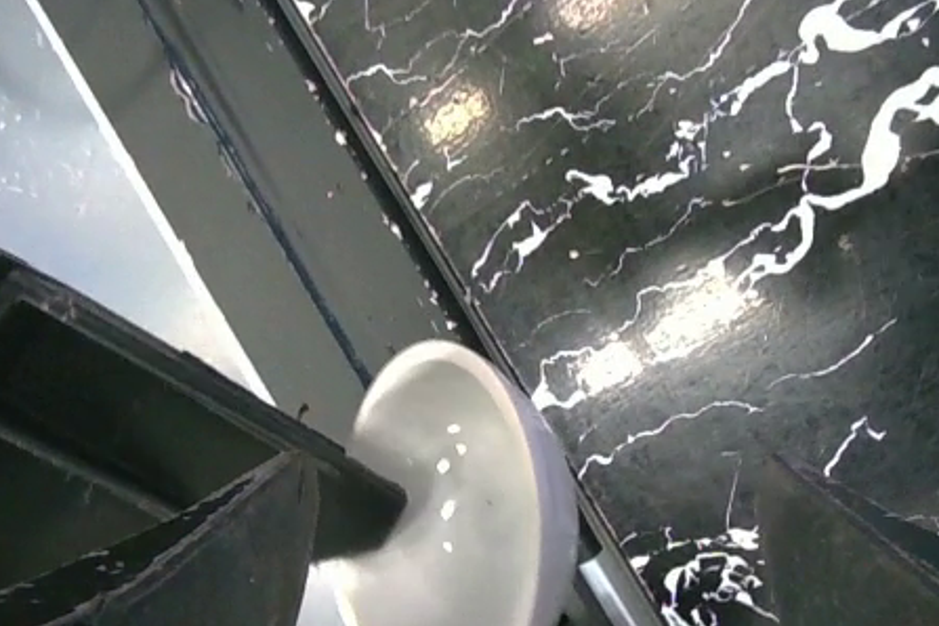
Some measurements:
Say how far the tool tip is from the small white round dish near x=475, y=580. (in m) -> 0.023 m
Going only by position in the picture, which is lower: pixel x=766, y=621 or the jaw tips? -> pixel x=766, y=621
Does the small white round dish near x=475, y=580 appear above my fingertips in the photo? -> no
